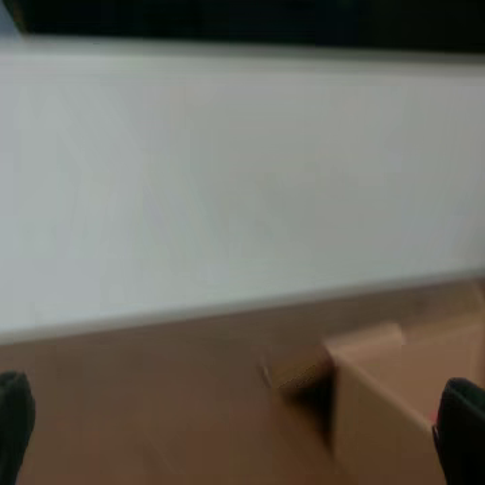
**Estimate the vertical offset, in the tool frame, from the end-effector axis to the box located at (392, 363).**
down: 7.9in

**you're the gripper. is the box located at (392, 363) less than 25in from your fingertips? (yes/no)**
yes

